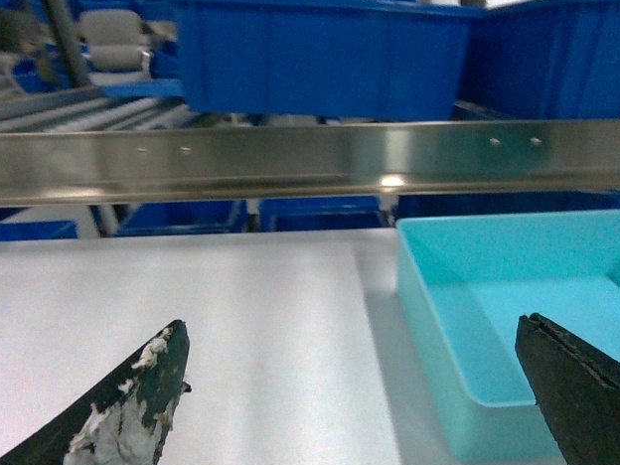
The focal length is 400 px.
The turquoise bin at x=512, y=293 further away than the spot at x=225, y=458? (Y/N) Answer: Y
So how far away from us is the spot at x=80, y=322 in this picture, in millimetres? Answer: ~483 mm
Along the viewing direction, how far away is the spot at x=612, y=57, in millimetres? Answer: ~491 mm
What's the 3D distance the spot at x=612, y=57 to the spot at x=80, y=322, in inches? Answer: ~28.7 in
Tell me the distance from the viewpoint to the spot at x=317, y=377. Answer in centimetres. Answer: ~40.3 cm
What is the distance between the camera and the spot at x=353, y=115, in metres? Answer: ~0.646 m
